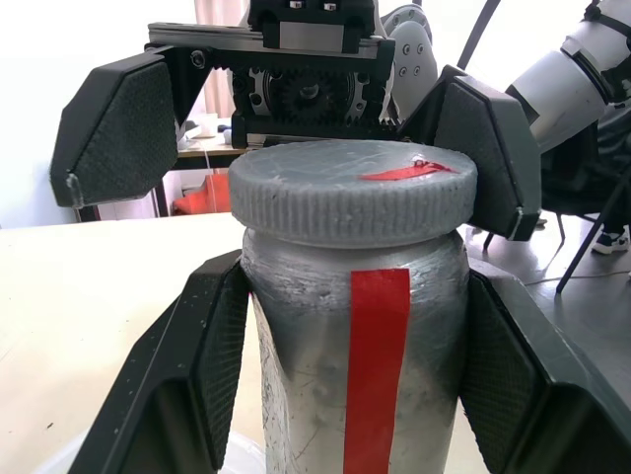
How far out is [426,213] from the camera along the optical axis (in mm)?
64

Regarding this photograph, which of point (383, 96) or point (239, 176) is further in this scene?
point (383, 96)

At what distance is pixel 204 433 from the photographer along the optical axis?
0.07m

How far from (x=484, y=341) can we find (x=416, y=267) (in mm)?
21

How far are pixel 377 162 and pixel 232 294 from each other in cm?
4.0

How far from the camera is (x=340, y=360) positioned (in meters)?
0.07

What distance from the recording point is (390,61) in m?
0.13

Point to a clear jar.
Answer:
(355, 366)

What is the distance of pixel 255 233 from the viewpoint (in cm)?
7.7

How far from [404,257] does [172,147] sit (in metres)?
0.07

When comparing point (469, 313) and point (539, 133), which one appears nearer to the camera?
point (469, 313)

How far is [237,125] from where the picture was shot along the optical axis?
0.14m

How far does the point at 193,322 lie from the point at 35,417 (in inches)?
12.09

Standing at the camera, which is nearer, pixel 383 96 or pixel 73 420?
pixel 383 96

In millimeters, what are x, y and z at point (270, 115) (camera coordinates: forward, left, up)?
(144, 18, 44)

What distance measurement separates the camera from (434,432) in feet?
0.27

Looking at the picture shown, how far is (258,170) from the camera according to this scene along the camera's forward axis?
73 mm

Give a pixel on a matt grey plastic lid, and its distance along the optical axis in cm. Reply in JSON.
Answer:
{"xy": [353, 191], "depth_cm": 6.1}

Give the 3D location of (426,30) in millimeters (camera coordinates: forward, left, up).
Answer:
(235, -65, 123)
